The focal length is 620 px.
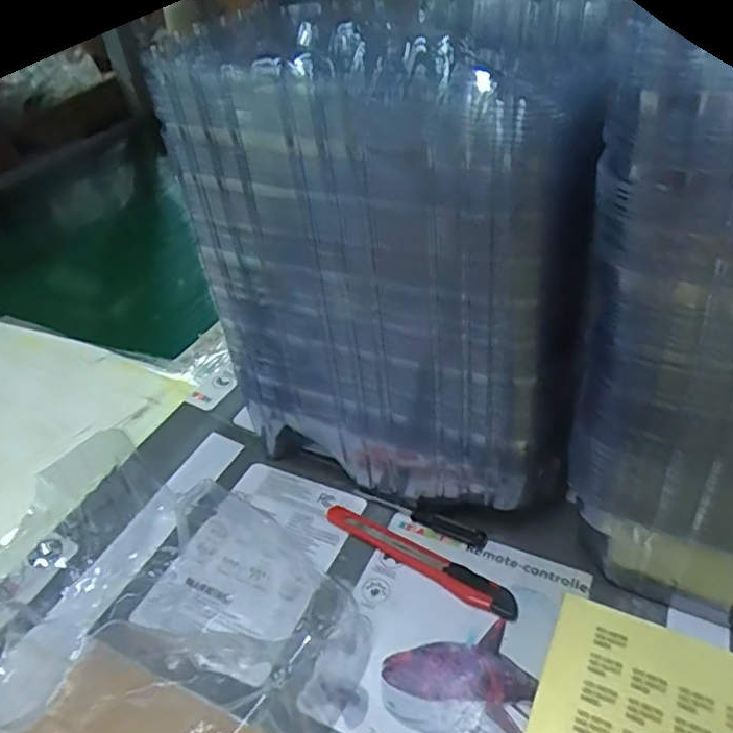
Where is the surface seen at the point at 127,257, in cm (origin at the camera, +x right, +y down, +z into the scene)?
(-37.5, -17.2, 96.4)

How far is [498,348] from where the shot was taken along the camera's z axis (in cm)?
28.6

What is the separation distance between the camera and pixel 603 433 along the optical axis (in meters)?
0.293

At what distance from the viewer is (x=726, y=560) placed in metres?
0.290

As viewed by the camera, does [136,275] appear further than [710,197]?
Yes

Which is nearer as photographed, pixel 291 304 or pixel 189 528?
pixel 291 304

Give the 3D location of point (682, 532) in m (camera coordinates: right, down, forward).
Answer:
(0.145, 0.076, 0.288)

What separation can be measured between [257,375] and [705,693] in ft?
0.921

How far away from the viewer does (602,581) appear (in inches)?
13.62

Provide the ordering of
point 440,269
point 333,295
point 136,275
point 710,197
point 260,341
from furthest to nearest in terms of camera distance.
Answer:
point 136,275 → point 260,341 → point 333,295 → point 440,269 → point 710,197

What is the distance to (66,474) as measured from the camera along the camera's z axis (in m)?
0.361

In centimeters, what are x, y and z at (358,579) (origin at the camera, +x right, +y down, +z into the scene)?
(-0.5, 12.2, 35.9)

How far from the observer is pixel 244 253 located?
0.313 metres

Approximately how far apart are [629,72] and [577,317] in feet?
0.351

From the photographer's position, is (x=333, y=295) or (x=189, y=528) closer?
(x=333, y=295)

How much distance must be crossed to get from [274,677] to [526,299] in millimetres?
224

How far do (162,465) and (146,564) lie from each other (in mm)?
79

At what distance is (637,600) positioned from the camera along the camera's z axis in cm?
33.6

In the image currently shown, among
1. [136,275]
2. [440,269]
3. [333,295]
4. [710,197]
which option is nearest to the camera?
[710,197]

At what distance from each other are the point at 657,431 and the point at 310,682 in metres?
0.207

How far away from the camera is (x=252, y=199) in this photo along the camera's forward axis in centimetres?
28.7

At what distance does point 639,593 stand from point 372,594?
144 mm

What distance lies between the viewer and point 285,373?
36.7 cm
